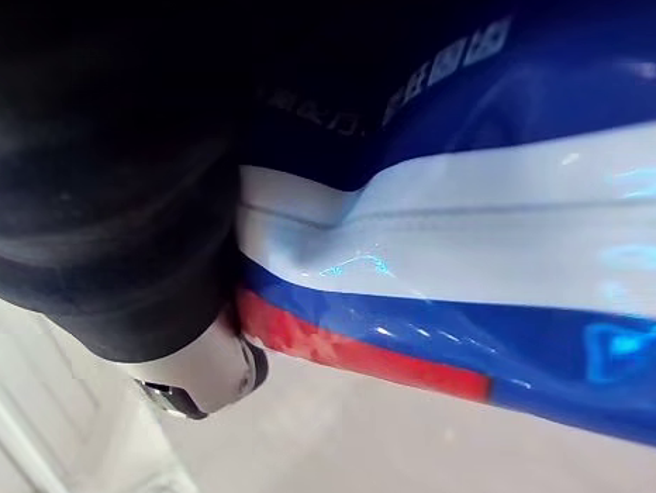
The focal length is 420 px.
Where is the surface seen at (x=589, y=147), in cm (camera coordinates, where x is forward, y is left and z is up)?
(4.3, -2.5, 1.0)

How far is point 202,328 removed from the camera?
86mm

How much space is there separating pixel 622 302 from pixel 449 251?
0.018m

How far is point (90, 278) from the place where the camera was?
7.2cm

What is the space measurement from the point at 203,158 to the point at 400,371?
0.046 m

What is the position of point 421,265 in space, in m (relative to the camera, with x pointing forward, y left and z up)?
(0.055, -0.012, -0.002)

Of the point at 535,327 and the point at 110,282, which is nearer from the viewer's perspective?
the point at 535,327

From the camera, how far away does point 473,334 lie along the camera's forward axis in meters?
0.050

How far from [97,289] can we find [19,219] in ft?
0.054

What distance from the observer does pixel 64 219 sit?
0.207 feet

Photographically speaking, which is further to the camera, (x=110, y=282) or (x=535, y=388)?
(x=110, y=282)

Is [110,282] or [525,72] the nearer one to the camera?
[525,72]

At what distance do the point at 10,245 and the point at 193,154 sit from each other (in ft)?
0.103

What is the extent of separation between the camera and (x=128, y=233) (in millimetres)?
69

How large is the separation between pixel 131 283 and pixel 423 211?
0.166ft

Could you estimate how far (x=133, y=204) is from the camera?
0.066 meters

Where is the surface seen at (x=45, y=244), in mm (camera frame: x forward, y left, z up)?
(66, 43, 0)

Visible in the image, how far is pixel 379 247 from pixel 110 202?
0.040 metres

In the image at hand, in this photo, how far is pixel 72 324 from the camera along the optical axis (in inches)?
3.19

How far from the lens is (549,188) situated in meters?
0.045

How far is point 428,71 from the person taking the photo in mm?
81
